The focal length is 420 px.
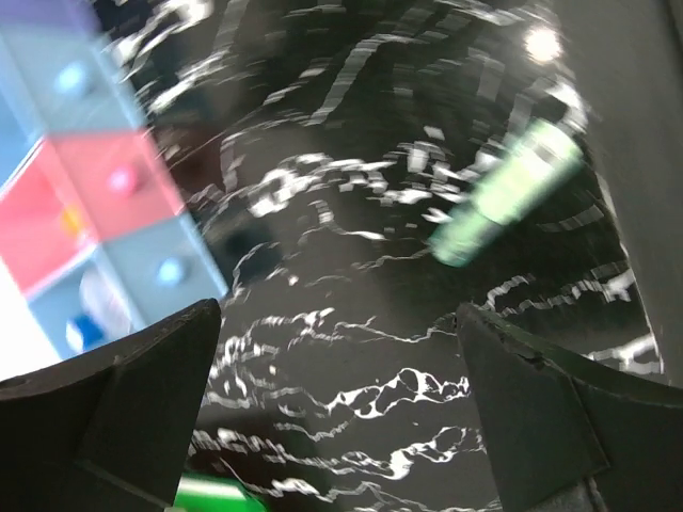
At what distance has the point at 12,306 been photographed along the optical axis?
0.424m

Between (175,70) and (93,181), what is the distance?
0.095m

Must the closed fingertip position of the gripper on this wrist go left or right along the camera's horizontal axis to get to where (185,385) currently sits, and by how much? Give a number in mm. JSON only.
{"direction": "left", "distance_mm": 44}

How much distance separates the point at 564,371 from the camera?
3.39 inches

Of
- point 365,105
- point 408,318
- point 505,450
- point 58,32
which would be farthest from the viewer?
point 58,32

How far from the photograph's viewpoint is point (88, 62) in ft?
0.973

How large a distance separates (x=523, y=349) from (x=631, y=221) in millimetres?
129

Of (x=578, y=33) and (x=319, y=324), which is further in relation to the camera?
(x=319, y=324)

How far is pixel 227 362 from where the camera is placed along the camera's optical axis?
369 millimetres

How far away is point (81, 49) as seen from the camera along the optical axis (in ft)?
0.975

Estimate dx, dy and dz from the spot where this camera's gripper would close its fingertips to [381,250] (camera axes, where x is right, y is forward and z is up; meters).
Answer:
(0.025, 0.107, 0.025)

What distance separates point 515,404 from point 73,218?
0.454 meters

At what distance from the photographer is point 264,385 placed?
0.354 m

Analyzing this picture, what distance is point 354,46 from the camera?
22.3 centimetres

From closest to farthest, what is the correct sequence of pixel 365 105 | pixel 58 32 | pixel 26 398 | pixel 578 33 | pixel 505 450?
pixel 26 398 → pixel 505 450 → pixel 578 33 → pixel 365 105 → pixel 58 32

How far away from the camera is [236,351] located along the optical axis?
0.358m

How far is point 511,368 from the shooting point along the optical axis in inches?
4.15

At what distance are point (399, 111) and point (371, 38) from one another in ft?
0.131

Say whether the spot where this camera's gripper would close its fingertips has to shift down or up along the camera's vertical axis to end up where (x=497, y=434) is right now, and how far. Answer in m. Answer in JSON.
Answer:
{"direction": "down", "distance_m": 0.029}

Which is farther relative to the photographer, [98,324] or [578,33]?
[98,324]

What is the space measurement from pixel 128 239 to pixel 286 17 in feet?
0.579

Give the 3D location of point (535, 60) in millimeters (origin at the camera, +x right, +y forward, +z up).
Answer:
(86, 185, 90)

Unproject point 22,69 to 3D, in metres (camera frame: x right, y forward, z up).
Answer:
(-0.203, 0.261, 0.121)

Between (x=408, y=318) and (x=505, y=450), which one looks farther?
(x=408, y=318)

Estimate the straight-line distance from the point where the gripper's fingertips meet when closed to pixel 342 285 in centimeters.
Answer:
13.0

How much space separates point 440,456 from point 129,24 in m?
0.377

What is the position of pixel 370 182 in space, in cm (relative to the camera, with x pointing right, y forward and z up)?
(1.6, 24.4, 4.5)
